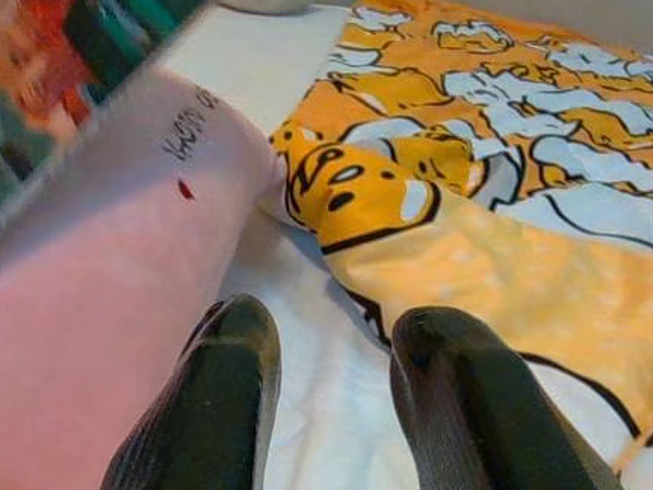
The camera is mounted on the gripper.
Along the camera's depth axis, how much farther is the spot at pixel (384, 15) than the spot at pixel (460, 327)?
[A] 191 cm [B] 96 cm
B
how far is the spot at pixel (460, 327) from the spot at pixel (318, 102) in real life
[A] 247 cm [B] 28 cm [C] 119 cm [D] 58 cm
D
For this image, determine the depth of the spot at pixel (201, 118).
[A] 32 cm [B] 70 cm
A
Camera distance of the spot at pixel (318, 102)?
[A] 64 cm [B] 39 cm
A
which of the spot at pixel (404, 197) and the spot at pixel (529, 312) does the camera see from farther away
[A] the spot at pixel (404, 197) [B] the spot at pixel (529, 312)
A
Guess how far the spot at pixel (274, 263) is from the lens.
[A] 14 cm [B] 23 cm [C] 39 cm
C
